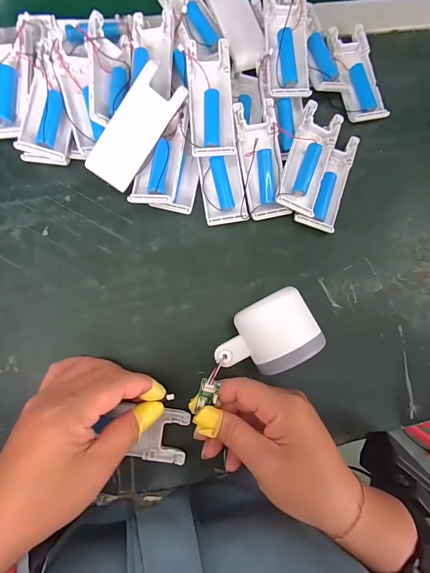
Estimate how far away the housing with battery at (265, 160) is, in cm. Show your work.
Edges: (238, 102), (258, 220)
Physical size ≈ 11.4 cm
Size in pixels = √((258 - 238)² + (220 - 102)²) = 120 px
Focal length ≈ 320 px
Distance from the camera = focal length × physical size / size in pixels = 320 × 11.4 / 120 = 30.4 cm
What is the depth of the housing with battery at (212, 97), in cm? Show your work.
Edges: (193, 40), (203, 157)
Physical size ≈ 10.6 cm
Size in pixels = √((203 - 193)² + (157 - 40)²) = 117 px
Distance from the camera = focal length × physical size / size in pixels = 320 × 10.6 / 117 = 29.0 cm
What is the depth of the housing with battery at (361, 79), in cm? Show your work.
Edges: (333, 26), (363, 122)
Physical size ≈ 10.6 cm
Size in pixels = √((363 - 333)² + (122 - 26)²) = 101 px
Distance from the camera = focal length × physical size / size in pixels = 320 × 10.6 / 101 = 33.6 cm
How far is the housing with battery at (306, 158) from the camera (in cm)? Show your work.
Edges: (316, 102), (282, 205)
Physical size ≈ 10.4 cm
Size in pixels = √((316 - 282)² + (205 - 102)²) = 108 px
Distance from the camera = focal length × physical size / size in pixels = 320 × 10.4 / 108 = 30.8 cm
